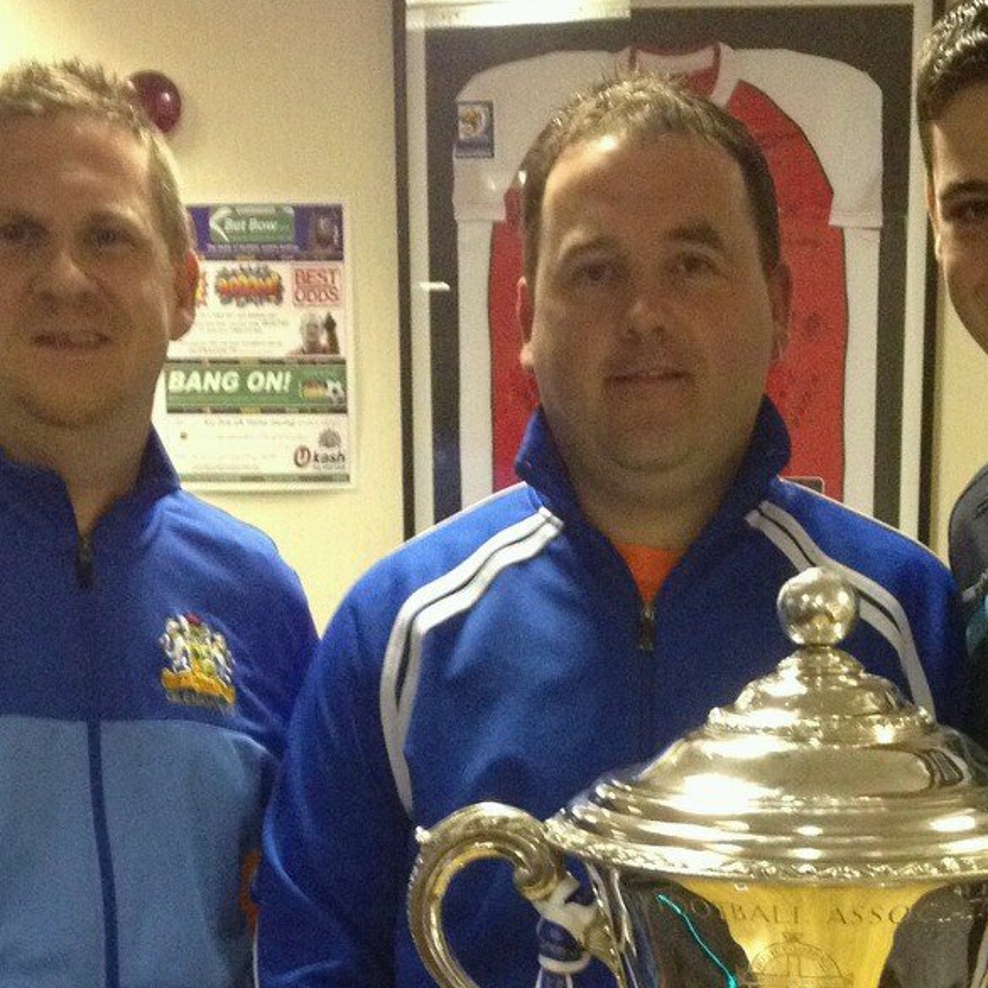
Operator: How much is the distance from the trophy lid at pixel (825, 784) to the picture frame at pixel (809, 141)? Measure in m.
Robot: 2.57 metres
